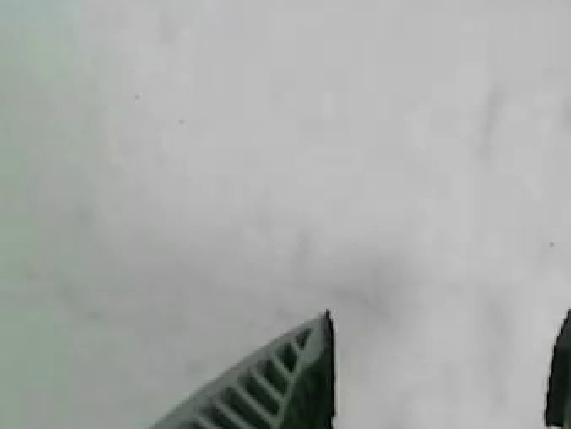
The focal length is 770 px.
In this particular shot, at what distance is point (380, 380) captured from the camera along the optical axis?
6.21 inches

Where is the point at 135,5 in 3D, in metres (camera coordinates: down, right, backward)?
(-0.048, -0.034, -0.181)

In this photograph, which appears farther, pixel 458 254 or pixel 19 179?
pixel 19 179

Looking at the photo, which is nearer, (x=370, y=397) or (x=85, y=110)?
(x=370, y=397)

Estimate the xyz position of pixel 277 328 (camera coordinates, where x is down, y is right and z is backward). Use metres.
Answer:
(0.024, -0.002, -0.163)

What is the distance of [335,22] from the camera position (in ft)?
0.559

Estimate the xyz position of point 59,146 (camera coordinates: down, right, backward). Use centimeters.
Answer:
(-1.6, -5.1, -18.0)

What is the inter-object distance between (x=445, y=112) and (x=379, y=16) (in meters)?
0.027

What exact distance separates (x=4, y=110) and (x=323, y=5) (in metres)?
0.077

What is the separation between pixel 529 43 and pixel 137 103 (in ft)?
0.289

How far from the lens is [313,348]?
118 millimetres

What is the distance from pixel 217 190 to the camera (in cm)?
17.1

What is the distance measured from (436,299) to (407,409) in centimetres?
2.3

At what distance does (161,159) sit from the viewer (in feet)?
0.572

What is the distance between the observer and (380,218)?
0.162m

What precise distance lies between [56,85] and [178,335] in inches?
2.54

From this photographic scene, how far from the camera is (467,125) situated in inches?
6.34

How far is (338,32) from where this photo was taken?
0.170m

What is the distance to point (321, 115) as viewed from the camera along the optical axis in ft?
0.551

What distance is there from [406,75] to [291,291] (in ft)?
0.174
